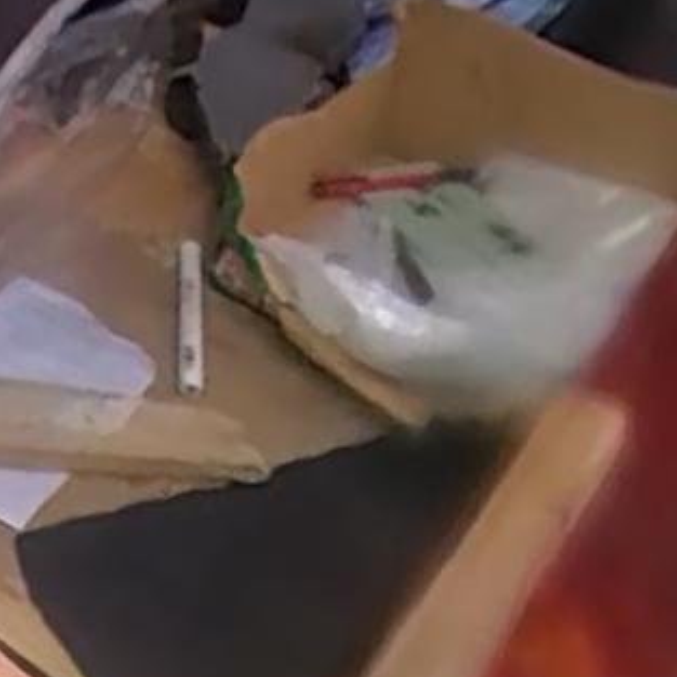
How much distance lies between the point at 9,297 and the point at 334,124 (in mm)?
330

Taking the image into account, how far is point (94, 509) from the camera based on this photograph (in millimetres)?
860

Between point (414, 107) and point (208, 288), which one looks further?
point (414, 107)

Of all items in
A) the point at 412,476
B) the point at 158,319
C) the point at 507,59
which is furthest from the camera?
the point at 507,59

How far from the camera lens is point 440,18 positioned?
1.060 metres

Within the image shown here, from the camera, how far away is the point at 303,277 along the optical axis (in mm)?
918

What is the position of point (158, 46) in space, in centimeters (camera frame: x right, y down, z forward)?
(-14.0, -22.8, 110.7)

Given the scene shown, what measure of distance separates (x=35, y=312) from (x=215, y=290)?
12.6cm

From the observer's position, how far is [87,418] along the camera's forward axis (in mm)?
869

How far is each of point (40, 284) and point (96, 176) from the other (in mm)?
122

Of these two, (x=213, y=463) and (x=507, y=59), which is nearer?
(x=213, y=463)

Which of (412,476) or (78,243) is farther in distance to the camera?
(78,243)

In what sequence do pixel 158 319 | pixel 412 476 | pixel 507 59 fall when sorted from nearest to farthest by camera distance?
pixel 412 476, pixel 158 319, pixel 507 59

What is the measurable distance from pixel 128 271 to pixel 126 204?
7.3cm

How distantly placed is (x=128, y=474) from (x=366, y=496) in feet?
0.473

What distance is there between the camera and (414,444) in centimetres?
87.9

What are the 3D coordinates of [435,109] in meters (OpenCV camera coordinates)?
(0.074, -0.177, 1.118)

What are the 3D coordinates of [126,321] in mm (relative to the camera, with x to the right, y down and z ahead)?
(-143, -12, 957)

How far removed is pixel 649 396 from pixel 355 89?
459 mm

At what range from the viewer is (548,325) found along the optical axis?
907 mm

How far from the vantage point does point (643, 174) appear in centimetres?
103.6

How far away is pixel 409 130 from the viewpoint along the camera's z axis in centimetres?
113.9

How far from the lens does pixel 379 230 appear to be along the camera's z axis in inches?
38.02
